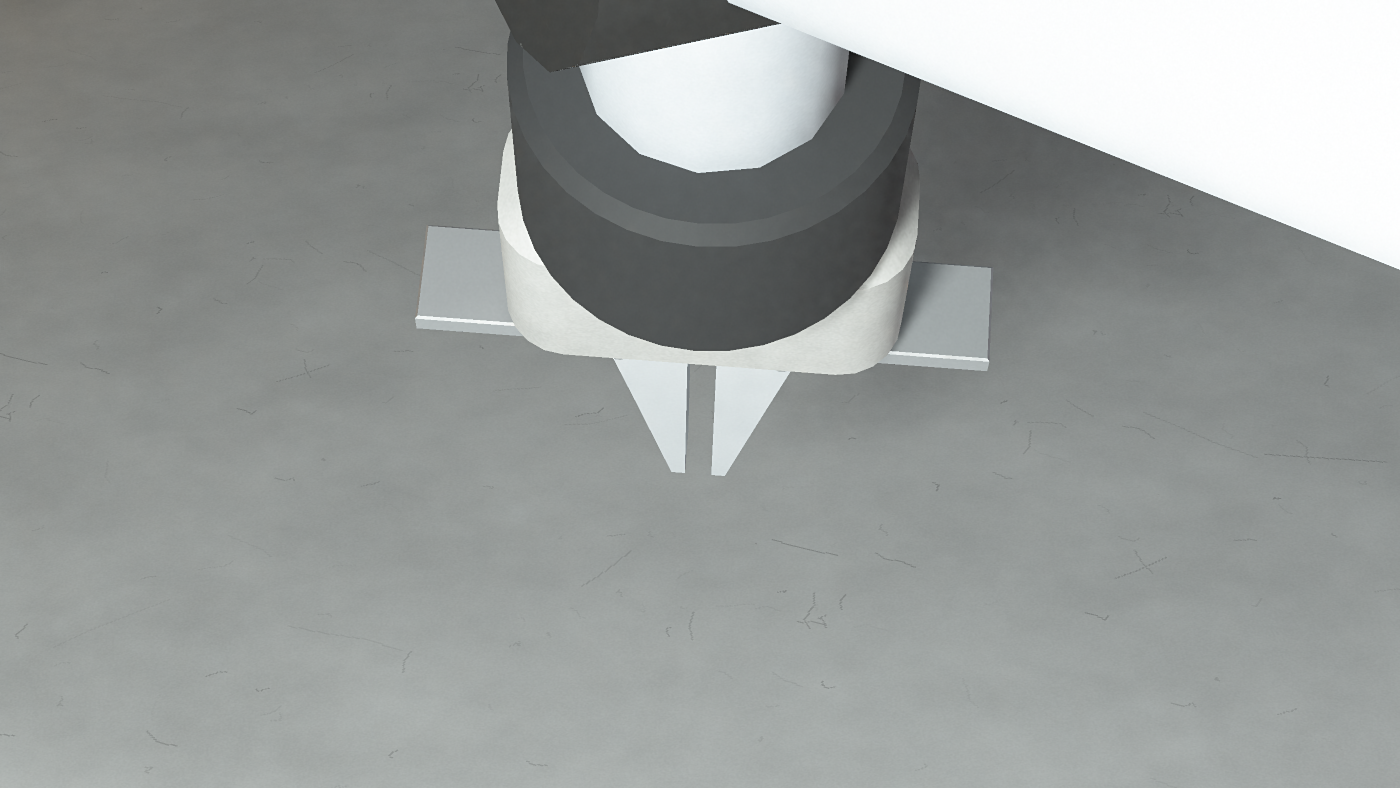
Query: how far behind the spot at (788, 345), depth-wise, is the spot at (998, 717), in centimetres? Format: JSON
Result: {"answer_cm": 24.5}
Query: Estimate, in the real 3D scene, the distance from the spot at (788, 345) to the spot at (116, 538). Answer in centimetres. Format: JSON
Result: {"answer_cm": 40.9}
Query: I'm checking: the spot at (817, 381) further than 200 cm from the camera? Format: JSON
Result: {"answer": false}
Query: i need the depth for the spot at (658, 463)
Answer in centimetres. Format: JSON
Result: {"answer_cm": 98.6}
